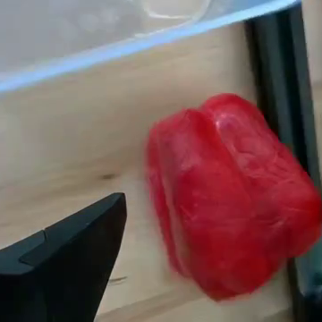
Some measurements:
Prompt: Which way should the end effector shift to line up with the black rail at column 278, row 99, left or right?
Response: right

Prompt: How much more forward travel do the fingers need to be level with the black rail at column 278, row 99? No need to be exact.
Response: 5 centimeters

